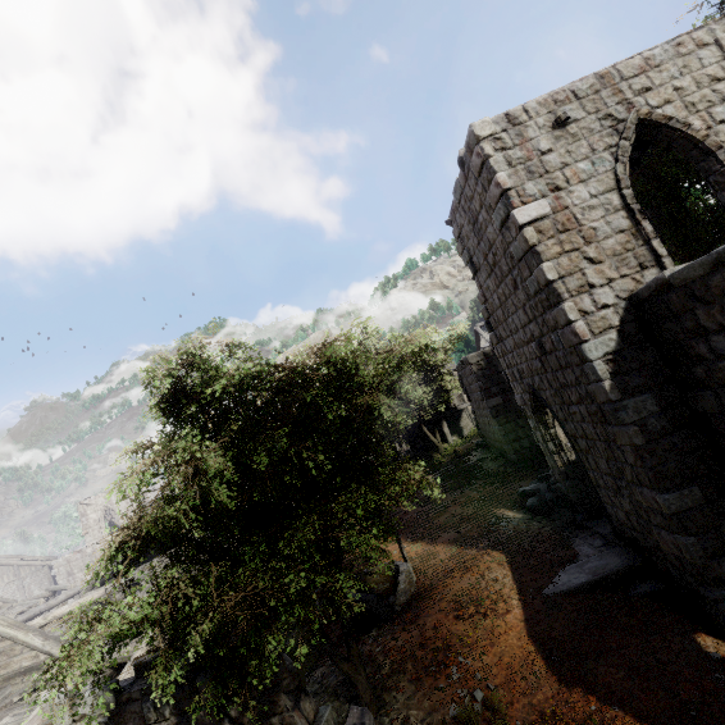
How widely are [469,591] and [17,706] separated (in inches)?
469

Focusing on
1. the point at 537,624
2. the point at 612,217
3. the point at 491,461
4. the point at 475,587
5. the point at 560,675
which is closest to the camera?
the point at 560,675

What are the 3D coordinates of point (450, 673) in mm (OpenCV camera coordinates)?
(1679, 5978, 8209)

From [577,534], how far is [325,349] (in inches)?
384

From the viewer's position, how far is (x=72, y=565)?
42298 millimetres

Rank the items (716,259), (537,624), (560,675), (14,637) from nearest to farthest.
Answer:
(716,259) → (560,675) → (537,624) → (14,637)

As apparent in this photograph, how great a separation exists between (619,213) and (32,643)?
18152mm

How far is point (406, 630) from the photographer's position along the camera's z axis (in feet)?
30.8

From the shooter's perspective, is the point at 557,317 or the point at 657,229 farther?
the point at 657,229

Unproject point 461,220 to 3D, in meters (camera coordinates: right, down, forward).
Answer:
(2.78, -4.01, 11.48)

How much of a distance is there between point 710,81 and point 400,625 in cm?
1343

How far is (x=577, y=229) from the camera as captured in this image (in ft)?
26.4

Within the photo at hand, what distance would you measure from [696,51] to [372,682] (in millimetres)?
14393

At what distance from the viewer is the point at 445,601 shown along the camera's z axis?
10.0 meters

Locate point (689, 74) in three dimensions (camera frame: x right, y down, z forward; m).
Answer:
(6.58, -5.81, 8.21)

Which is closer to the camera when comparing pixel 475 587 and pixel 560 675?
pixel 560 675

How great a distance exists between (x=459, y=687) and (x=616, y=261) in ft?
28.1

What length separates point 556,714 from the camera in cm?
680

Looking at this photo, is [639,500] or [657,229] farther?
[657,229]

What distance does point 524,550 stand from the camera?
11.2 metres

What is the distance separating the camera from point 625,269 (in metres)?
7.88

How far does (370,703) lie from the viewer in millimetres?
7937

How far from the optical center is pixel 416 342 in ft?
30.3
